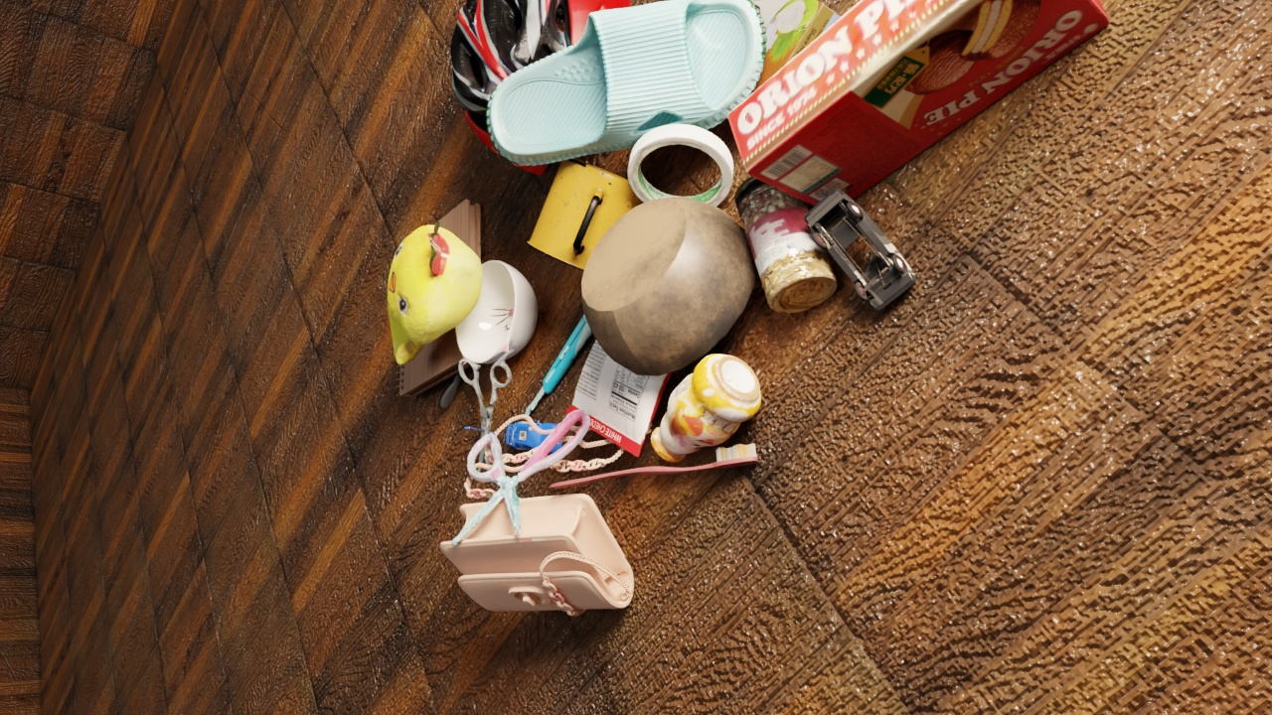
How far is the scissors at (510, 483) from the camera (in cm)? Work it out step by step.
Edge pixels: (452, 543), (587, 415)
True size across the view ≈ 17.5 cm
Size in the image = sqrt((587 - 452)^2 + (543 - 415)^2) = 186 px
Focal length ≈ 910 px
Depth = focal length * true size / size in the image = 910 * 17.5 / 186 = 85.6 cm
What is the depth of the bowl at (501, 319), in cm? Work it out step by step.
Edge pixels: (493, 260), (493, 363)
True size across the view ≈ 11.4 cm
Size in the image = 363 - 260 = 103 px
Depth = focal length * true size / size in the image = 910 * 11.4 / 103 = 100.7 cm
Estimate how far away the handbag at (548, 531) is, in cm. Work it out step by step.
Edge pixels: (577, 409), (576, 615)
True size across the view ≈ 19.7 cm
Size in the image = sqrt((577 - 576)^2 + (615 - 409)^2) = 206 px
Depth = focal length * true size / size in the image = 910 * 19.7 / 206 = 87.0 cm
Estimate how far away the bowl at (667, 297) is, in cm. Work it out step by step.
Edge pixels: (667, 197), (667, 372)
True size across the view ≈ 15.1 cm
Size in the image = 372 - 197 = 175 px
Depth = focal length * true size / size in the image = 910 * 15.1 / 175 = 78.5 cm
